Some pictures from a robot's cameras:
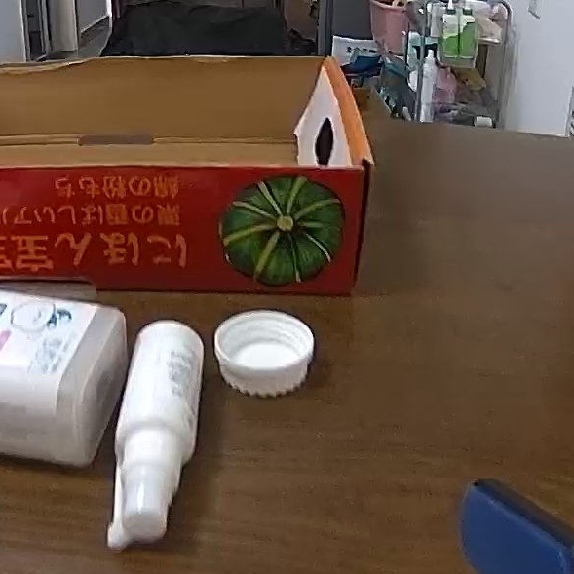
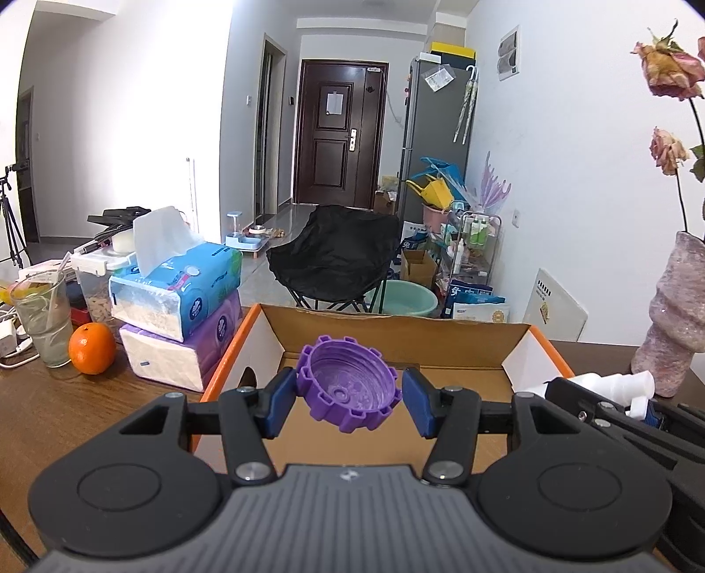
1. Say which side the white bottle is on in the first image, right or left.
Left
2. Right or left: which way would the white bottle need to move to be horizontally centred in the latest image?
Left
